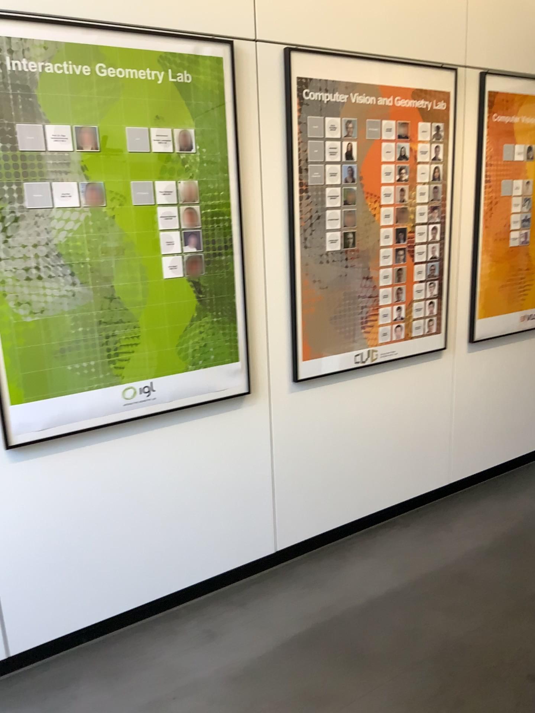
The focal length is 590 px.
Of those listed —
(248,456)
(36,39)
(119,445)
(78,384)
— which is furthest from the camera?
(248,456)

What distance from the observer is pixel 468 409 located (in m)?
3.24

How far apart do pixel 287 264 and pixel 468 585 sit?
1.53 metres

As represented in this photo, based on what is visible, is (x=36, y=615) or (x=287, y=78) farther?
(x=287, y=78)

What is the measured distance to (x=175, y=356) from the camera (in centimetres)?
219

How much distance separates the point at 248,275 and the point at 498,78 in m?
1.67

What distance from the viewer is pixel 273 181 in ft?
7.56

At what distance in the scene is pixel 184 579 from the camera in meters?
2.43

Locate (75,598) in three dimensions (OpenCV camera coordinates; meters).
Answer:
(-0.70, 0.92, 2.18)

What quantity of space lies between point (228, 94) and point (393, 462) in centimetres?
188

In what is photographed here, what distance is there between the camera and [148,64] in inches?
76.4

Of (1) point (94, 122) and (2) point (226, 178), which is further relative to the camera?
(2) point (226, 178)

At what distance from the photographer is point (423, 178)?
2.71 meters

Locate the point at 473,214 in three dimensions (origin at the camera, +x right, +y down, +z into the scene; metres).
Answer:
(1.03, -0.67, 2.95)

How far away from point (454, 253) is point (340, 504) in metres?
1.35

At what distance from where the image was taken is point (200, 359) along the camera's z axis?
2.25 m

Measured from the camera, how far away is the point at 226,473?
2.44 m

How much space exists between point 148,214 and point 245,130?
504mm

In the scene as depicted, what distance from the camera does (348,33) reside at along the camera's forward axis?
237cm

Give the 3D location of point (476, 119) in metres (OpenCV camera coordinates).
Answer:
(1.01, -1.10, 2.85)

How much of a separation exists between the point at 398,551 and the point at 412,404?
71cm

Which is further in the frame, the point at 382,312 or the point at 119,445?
the point at 382,312

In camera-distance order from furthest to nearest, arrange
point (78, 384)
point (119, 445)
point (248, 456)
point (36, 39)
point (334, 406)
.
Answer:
point (334, 406) > point (248, 456) > point (119, 445) > point (78, 384) > point (36, 39)
